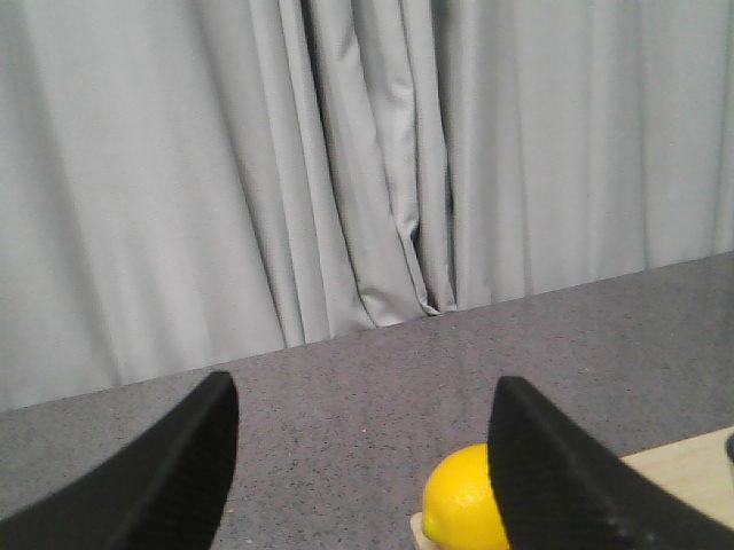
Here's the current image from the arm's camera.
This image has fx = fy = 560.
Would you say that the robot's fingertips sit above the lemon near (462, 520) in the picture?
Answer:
Yes.
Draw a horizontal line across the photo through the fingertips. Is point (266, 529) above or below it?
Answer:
Point (266, 529) appears below the fingertips in the photo.
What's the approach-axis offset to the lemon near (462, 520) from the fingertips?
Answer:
Something like 17.2 centimetres.
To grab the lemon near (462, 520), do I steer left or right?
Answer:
right
